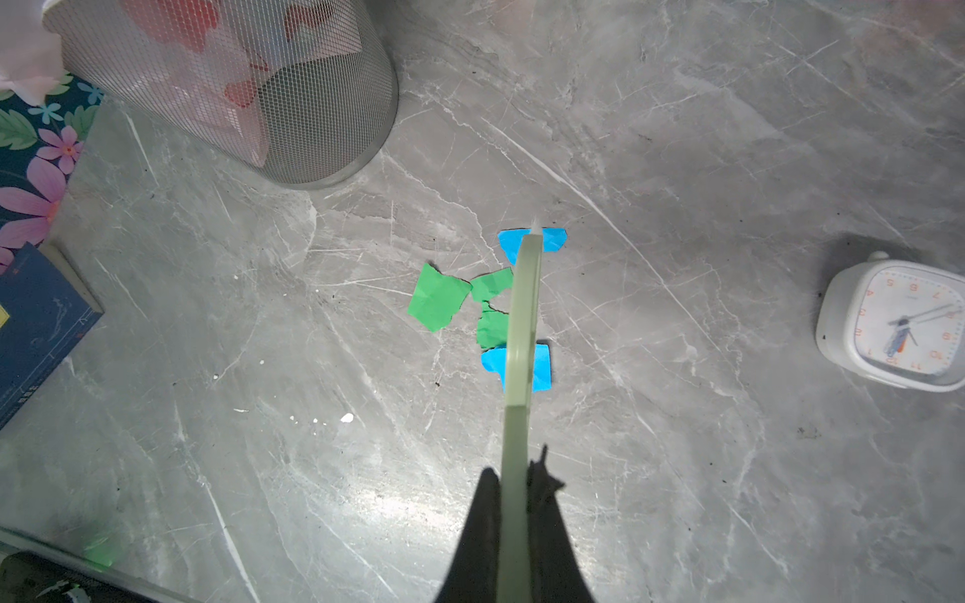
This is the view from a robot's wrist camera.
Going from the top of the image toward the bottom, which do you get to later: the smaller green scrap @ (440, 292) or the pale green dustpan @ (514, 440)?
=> The pale green dustpan.
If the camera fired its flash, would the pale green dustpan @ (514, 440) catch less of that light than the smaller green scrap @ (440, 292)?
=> No.
